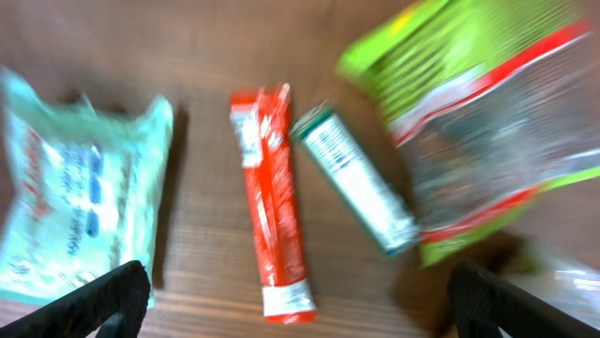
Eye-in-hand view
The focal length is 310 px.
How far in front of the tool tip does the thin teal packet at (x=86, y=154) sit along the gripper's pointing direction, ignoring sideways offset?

Estimated 2.6 inches.

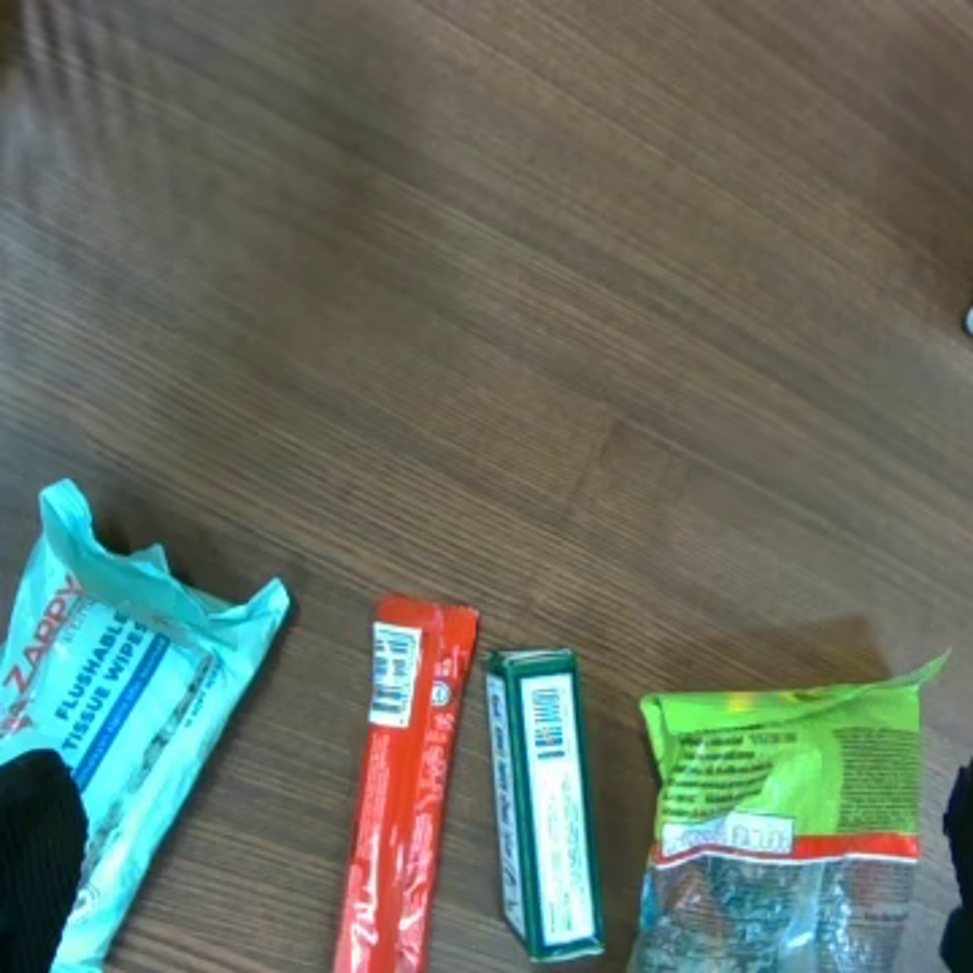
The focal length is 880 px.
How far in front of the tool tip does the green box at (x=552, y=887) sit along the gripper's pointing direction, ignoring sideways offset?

Estimated 4.7 inches.

